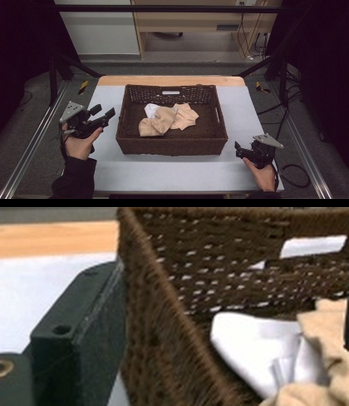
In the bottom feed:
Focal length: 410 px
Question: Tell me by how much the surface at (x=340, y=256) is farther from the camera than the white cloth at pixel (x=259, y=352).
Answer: 6 centimeters

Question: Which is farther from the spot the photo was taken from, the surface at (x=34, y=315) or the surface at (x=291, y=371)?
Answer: the surface at (x=34, y=315)

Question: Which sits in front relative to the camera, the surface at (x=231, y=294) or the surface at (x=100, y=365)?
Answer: the surface at (x=100, y=365)

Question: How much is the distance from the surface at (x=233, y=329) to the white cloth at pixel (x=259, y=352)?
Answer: 3 centimeters

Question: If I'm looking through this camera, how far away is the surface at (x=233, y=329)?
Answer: 35 centimeters

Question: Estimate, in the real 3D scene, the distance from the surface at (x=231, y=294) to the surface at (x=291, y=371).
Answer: 9 centimeters

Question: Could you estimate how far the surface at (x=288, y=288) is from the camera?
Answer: 39 centimeters

